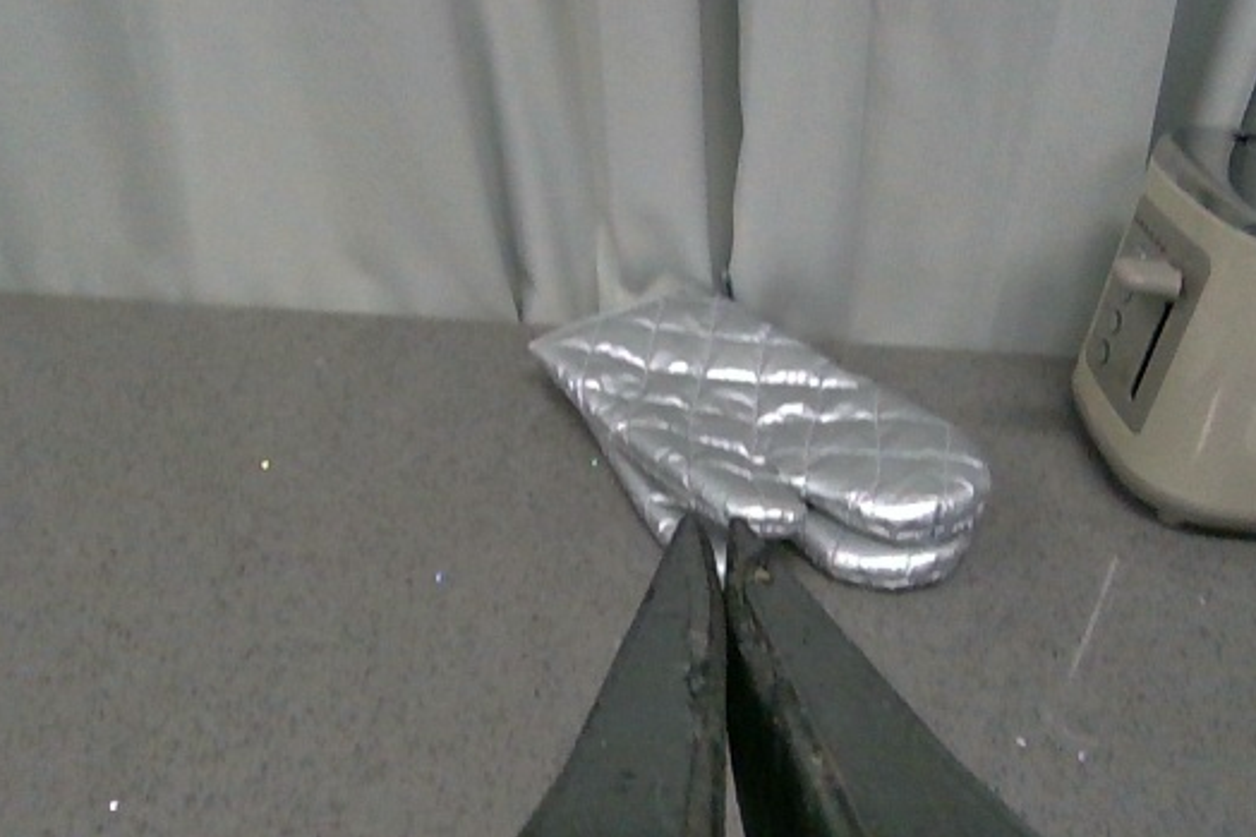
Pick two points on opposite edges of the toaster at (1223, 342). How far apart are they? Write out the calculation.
Actual span ~ 22.6 cm
Opposite edges: (1223, 130), (1223, 528)
Apparent span = 528 - 130 = 398 px
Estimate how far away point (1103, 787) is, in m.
0.399
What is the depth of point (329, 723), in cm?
41.5
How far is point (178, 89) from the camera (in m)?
0.638
